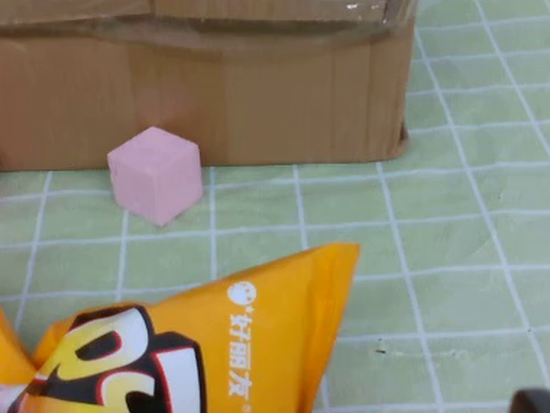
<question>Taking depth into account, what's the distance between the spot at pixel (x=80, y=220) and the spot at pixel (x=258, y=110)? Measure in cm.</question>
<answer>approx 12.1 cm</answer>
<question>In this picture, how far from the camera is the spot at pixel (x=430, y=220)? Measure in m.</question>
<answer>Roughly 0.501 m.</answer>
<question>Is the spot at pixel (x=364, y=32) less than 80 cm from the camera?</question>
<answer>yes</answer>
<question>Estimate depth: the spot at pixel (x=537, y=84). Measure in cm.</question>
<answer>Close to 60.8 cm.</answer>
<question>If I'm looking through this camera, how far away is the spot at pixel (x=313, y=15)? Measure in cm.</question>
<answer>Roughly 46.1 cm.</answer>
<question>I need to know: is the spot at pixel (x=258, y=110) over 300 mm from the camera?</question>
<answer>yes</answer>
